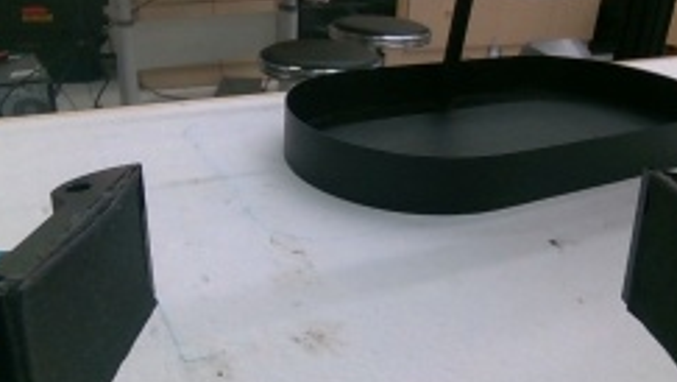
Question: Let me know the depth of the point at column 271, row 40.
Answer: around 83 inches

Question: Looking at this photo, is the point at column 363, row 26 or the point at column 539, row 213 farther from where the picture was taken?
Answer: the point at column 363, row 26

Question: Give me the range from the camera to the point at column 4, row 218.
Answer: around 11 inches

